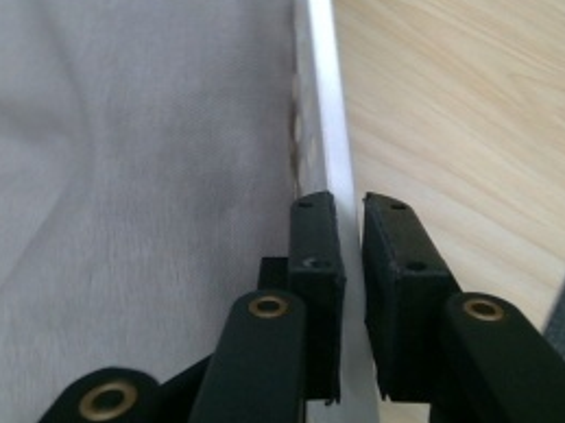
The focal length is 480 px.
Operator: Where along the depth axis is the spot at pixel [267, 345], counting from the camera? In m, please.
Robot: 0.062 m or so.
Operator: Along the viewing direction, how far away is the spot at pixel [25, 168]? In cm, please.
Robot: It's roughly 18.1 cm from the lens.
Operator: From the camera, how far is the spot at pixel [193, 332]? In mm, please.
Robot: Approximately 171 mm.
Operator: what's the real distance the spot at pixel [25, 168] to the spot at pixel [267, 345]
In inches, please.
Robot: The distance is about 6.1 in.
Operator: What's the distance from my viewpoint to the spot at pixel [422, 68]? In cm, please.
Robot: I'd estimate 20.2 cm.
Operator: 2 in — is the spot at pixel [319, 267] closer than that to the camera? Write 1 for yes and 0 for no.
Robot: 0
